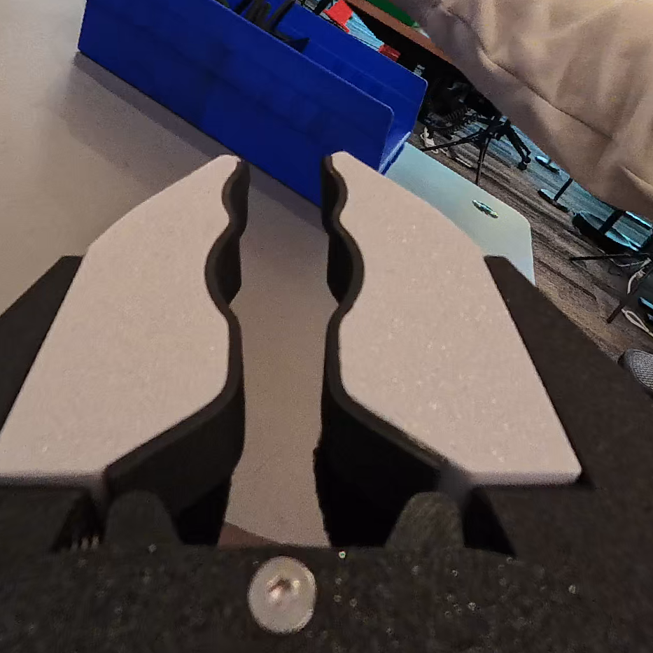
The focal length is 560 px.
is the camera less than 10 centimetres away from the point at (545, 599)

Yes

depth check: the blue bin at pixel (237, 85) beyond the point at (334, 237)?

Yes

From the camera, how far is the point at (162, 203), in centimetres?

10.2 centimetres

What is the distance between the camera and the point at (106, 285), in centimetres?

8.7 centimetres

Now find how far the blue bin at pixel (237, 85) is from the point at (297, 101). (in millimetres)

51 millimetres

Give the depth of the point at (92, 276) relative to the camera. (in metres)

0.088 metres

